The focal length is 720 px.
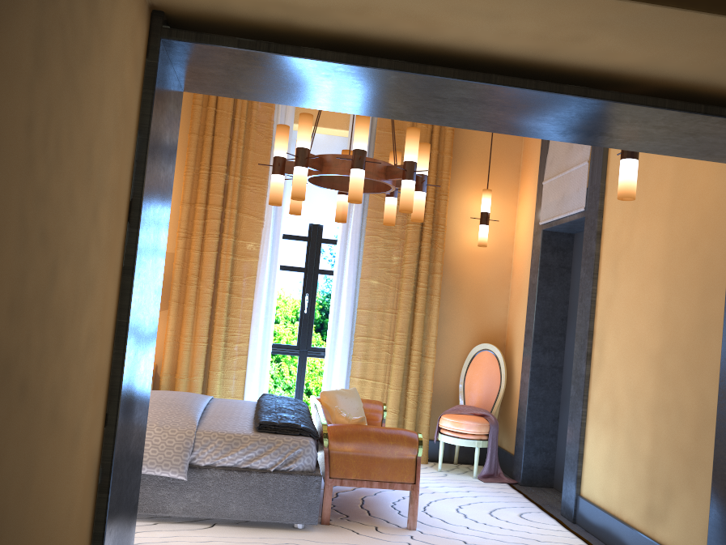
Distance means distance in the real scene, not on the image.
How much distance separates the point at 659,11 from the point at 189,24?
1499mm

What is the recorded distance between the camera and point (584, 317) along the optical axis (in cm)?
506

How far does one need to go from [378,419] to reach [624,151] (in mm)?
3057

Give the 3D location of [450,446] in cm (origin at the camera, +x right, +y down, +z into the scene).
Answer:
(82, 163, 670)

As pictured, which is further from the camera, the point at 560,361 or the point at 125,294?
the point at 560,361

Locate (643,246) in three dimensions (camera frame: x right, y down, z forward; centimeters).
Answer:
(173, -16, 443)

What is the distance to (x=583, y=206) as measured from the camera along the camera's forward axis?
17.3ft

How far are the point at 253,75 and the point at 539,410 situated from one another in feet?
14.0

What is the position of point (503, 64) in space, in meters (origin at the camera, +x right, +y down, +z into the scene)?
(0.50, -0.73, 2.55)

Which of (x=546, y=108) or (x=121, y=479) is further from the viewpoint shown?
(x=546, y=108)

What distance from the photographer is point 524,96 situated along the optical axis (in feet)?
8.52

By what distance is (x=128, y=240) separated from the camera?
2.33 meters

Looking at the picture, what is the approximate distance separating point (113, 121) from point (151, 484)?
2.59m

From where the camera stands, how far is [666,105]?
2.58m

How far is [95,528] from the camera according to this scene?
2.27 metres

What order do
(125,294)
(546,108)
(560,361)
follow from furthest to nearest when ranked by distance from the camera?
(560,361) > (546,108) > (125,294)

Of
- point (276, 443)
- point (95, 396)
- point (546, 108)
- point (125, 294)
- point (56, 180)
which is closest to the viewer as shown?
point (56, 180)

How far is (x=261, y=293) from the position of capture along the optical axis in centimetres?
642

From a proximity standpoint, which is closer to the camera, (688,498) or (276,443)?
(688,498)

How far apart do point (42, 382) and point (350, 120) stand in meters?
5.37

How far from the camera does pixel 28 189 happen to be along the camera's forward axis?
1.42 m

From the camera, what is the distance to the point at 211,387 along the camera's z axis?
6264 mm

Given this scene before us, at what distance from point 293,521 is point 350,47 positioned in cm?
273
